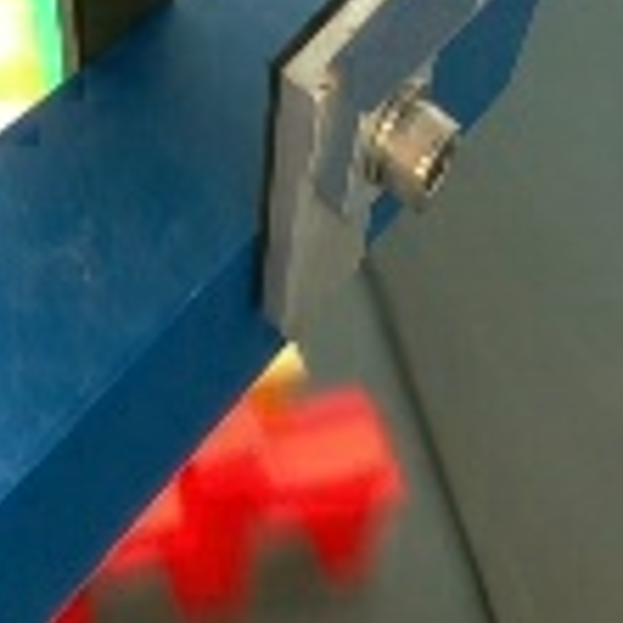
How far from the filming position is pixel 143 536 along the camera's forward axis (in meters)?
0.352

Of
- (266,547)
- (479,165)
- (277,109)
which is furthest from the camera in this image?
(479,165)

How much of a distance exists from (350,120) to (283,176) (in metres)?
0.011

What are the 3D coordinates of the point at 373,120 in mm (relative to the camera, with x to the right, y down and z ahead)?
(8, -19, 122)

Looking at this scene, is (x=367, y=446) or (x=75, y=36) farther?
(x=367, y=446)

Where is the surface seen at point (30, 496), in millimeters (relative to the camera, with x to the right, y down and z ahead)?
(-36, 18, 107)

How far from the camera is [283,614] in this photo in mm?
418

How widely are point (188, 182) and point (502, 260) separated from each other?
0.354 m

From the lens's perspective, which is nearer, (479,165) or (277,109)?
(277,109)

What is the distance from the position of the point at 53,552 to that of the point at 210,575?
0.936 ft

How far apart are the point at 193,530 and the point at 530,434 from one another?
0.173 m

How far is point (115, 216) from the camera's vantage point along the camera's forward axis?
0.129 metres

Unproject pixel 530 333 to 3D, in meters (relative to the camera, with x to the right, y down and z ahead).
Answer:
(0.104, 0.009, 0.452)

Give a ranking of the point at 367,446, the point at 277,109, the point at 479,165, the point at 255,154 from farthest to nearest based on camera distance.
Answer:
the point at 479,165 → the point at 367,446 → the point at 255,154 → the point at 277,109

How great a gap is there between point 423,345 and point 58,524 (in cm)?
38.2

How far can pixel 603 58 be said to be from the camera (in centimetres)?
46.1

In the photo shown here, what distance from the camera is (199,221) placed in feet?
0.429

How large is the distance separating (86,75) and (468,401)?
13.66 inches

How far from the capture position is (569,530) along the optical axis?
16.52 inches

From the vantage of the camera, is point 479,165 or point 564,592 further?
point 479,165

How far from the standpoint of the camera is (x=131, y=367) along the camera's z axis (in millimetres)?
117

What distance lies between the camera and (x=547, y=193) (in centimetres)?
46.2

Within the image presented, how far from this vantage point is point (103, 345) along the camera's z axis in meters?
0.116
